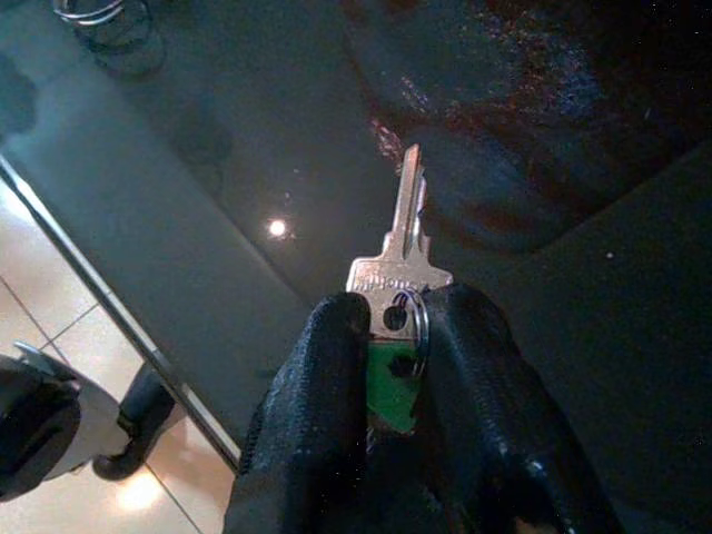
measured depth of the silver key at pixel (402, 240) = 4.3 in
distance camera to the spot at (387, 409) = 3.7 in
the spot at (313, 376) distance from lens = 2.7 in
the silver key at pixel (402, 240) → the spot at (387, 409) length = 1.5 in
the spot at (313, 376) to the spot at (328, 383) dist = 0.1 in
